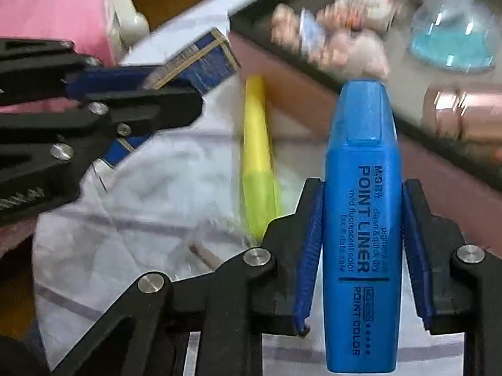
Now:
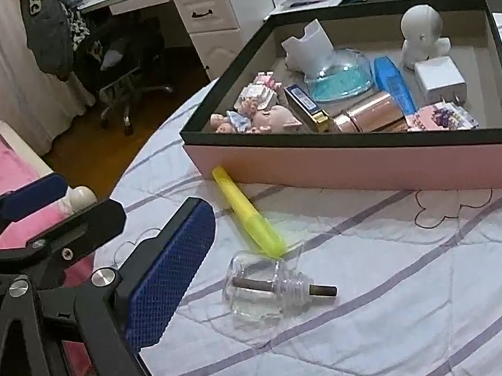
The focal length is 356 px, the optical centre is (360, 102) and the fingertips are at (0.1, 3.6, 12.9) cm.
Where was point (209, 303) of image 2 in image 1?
[156, 247]
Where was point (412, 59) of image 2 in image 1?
out of view
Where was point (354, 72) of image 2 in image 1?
[478, 37]
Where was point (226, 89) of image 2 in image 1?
out of view
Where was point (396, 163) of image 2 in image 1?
[476, 211]
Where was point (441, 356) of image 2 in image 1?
out of view
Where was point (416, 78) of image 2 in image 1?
out of view
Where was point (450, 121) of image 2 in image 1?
out of view
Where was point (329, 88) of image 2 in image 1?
[438, 42]
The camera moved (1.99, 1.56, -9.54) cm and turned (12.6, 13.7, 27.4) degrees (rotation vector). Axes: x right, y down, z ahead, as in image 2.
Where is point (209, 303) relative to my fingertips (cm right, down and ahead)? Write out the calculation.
Match in image 1: (156, 247)
Lens distortion: significant, but it mostly cancels in the depth
Corrected for the turn = (156, 247) rotated by (-12.6, -13.7, -27.4) degrees = (128, 523)
Disparity in y = 523 - 303 = 220 px
Pixels from centre = 523 - 102 = 421 px
Depth = (focal length * move down - pixels from centre * move ahead) / disparity = (356 * 1.56 - 421 * (-9.54)) / 220 = (555.36 - (-4016.34)) / 220 = 4571.7 / 220 = 20.8 cm
Right of the camera ≈ -10.8 cm
Down from the camera ≈ 14.4 cm
From the fingertips = (right, down, depth) - fingertips = (-10.8, 14.4, 20.8) - (0.1, 3.6, 12.9) = (-10.9, 10.8, 7.9) cm
If I closed now, would that point be between the fingertips? no
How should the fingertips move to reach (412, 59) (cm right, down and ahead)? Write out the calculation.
Match in image 1: out of view, so can't triangulate
Estimated depth ≈ 36.6 cm
Right of the camera = (x - centre x) * depth / focal length = (412 - 360) * 36.6 / 356 = 5.3 cm
Down from the camera = (y - centre y) * depth / focal length = (59 - 102) * 36.6 / 356 = -4.4 cm
From the fingertips = (right, down, depth) - fingertips = (5.3, -4.4, 36.6) - (0.1, 3.6, 12.9) = (5.2, -8.0, 23.7) cm
If I closed now, would that point be between the fingertips? no
